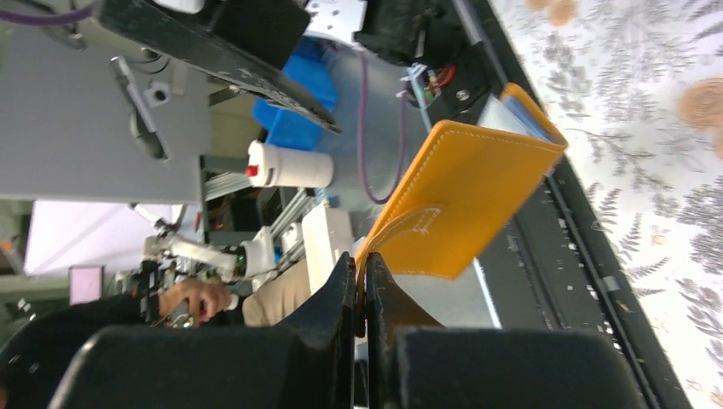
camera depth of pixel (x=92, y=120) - 2.027 m.
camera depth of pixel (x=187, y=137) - 2.290 m.
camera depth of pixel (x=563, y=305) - 0.385 m.
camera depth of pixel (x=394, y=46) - 0.439 m.
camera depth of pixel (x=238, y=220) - 2.753 m.
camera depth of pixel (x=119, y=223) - 2.667 m.
